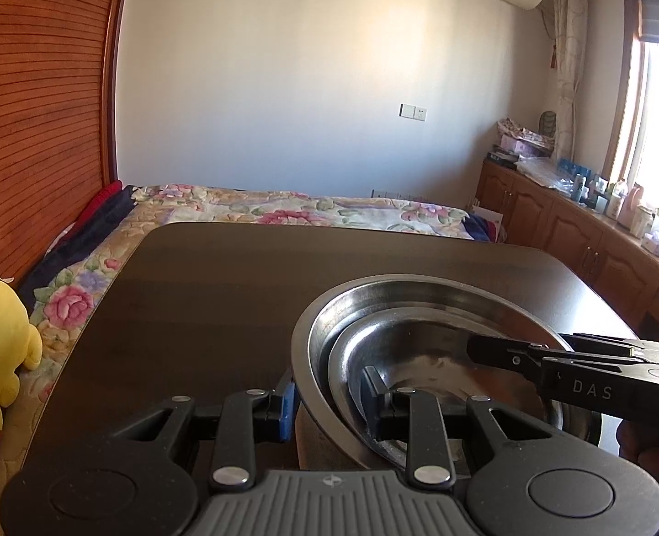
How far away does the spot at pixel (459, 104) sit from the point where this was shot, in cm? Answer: Roughly 198.9 centimeters from the viewpoint.
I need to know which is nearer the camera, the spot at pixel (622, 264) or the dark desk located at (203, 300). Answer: That would be the dark desk located at (203, 300).
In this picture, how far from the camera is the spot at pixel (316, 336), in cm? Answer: Somewhere near 16.6 centimeters.
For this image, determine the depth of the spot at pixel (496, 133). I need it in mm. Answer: The camera is 2090 millimeters from the spot at pixel (496, 133).
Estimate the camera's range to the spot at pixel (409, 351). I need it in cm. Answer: Estimated at 20.5 centimeters.
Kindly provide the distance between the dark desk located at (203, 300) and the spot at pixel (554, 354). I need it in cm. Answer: approx 29.1 centimeters
